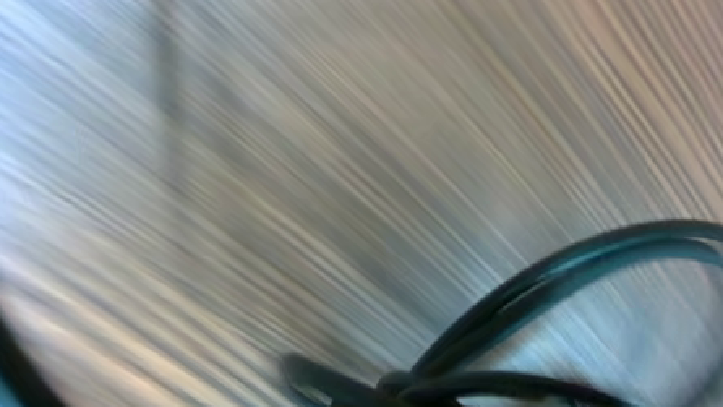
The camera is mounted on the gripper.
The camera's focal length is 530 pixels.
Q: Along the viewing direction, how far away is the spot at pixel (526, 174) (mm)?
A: 146 mm.
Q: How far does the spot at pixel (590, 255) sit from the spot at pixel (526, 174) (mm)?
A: 35 mm.
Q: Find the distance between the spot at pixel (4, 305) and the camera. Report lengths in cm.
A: 12.4 cm.
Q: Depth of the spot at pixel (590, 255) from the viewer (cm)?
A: 15.6 cm.
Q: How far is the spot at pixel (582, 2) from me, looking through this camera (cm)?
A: 13.8 cm.
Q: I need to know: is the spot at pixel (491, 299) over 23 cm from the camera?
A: Nope.
